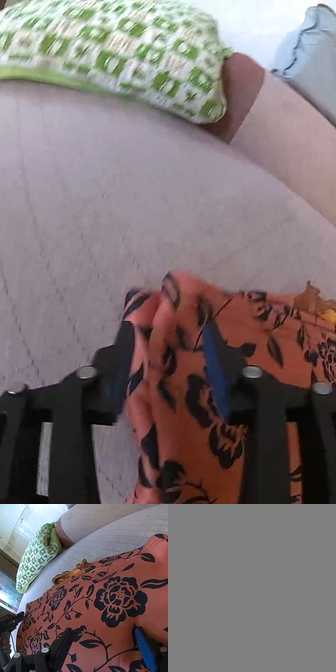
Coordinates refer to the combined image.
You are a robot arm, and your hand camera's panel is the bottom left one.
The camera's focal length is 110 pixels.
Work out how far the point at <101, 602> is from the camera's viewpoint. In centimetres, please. 14.2 cm
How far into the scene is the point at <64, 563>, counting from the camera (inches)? 18.6 in
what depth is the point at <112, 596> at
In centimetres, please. 13.5 cm
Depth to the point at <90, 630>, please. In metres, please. 0.125 m
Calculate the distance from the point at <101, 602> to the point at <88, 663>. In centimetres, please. 8.1 cm
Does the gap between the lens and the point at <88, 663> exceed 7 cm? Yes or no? Yes
